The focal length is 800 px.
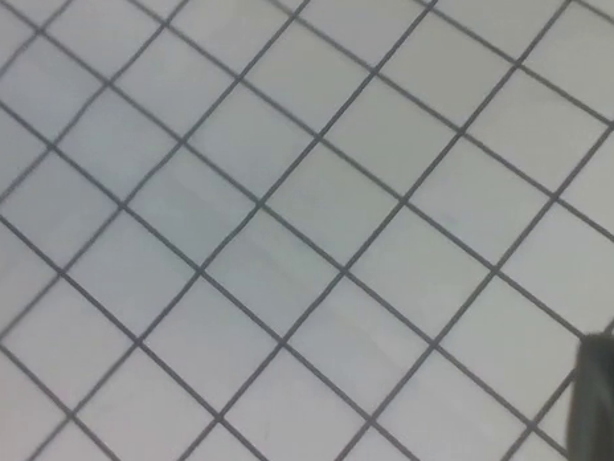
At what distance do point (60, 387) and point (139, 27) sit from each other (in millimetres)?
174

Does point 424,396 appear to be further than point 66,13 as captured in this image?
No

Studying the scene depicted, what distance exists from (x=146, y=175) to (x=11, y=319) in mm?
88

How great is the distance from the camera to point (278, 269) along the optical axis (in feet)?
1.14

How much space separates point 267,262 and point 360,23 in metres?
0.12

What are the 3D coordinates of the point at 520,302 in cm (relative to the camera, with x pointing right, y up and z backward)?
(8.8, -3.0, -32.7)

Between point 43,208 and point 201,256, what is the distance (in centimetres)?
8.1

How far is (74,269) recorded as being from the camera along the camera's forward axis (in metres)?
0.36

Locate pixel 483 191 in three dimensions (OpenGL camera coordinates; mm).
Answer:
(76, 17, -342)

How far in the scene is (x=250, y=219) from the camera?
35.6 centimetres

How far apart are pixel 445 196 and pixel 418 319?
2.17 inches

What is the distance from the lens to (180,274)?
1.165 ft

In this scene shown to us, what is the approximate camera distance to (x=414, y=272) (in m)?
0.34

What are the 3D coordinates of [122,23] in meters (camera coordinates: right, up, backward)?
(-0.090, 0.101, -0.395)

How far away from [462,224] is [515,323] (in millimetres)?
47

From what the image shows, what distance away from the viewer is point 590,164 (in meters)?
0.34

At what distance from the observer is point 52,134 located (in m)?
0.39

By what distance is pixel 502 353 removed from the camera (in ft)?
1.06

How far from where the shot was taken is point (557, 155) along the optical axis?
34.1 centimetres

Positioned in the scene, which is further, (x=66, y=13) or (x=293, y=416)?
(x=66, y=13)
